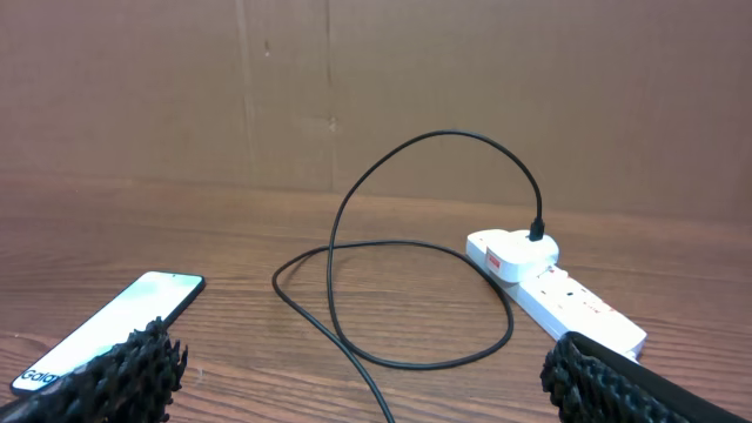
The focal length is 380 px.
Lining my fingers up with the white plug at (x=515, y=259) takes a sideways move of 138 mm to the right.
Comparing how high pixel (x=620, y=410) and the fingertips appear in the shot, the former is lower.
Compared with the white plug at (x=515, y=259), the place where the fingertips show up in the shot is lower.
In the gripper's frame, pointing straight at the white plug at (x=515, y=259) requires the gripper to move down.
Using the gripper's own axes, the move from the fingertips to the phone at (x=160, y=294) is 221 mm to the left, 170 mm down and 246 mm forward.
